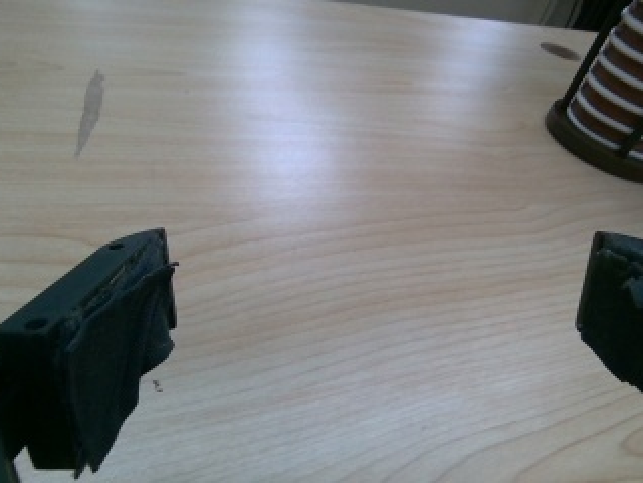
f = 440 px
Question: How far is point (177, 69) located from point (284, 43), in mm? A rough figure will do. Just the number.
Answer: 106

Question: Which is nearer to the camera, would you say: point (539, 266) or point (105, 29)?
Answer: point (539, 266)

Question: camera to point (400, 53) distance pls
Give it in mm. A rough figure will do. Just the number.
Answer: 398

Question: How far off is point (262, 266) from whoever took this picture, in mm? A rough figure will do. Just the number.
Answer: 188

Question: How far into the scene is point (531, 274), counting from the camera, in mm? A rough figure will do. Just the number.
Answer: 213

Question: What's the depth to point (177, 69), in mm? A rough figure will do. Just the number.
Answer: 302

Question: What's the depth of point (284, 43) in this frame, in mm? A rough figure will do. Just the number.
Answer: 368

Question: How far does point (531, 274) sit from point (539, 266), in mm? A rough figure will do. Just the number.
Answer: 9

